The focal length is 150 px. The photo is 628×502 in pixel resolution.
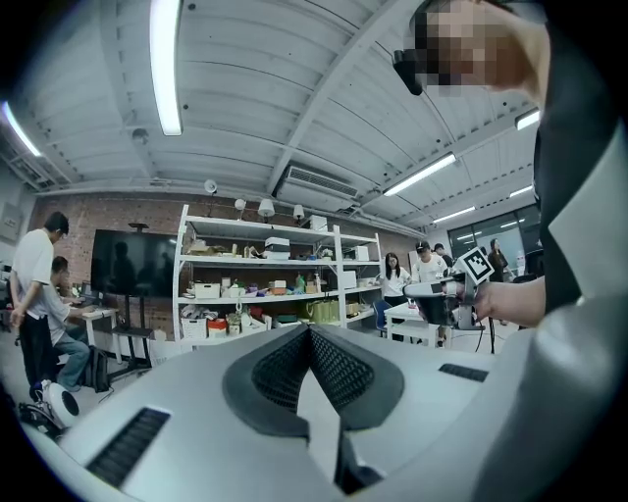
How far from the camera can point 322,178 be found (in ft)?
6.896

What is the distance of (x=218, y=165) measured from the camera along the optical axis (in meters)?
1.837

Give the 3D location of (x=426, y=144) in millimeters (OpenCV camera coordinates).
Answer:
(1673, -1551, 1537)

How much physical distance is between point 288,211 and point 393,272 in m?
2.128

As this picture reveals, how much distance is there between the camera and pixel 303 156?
191.9 cm

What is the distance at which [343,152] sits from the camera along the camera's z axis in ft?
6.094

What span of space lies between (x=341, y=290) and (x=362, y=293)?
114.4 cm

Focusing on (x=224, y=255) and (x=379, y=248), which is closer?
(x=224, y=255)

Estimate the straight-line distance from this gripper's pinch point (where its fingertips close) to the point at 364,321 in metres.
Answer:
3.039

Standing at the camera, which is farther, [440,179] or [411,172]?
[440,179]

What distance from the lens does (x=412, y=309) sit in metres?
1.429

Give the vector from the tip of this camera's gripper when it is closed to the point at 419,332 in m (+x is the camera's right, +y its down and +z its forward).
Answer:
(1.062, 0.753, 1.045)

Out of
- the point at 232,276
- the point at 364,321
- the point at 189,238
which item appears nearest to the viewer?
the point at 189,238

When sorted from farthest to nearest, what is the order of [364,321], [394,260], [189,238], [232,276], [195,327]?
[364,321] → [394,260] → [232,276] → [189,238] → [195,327]

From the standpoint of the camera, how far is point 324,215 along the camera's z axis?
2.975 metres

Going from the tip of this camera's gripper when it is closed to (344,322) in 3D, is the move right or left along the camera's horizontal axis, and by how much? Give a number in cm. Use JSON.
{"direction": "right", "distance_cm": 47.1}

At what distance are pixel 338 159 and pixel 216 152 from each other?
5.743 feet

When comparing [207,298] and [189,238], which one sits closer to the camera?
[207,298]

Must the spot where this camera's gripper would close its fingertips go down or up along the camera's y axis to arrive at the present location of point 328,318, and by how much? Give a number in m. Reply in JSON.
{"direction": "down", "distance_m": 0.844}

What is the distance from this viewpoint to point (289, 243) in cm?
245.4

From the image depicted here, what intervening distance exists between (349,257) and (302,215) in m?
1.181

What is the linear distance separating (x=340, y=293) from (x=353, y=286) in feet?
1.029

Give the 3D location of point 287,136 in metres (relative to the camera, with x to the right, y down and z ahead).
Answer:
(-0.294, -1.421, 1.549)

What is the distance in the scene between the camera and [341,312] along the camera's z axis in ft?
6.424

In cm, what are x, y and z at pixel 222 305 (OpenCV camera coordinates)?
(-122.2, 75.0, 180.1)

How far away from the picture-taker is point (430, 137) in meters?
1.406

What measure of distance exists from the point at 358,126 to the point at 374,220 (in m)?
2.298
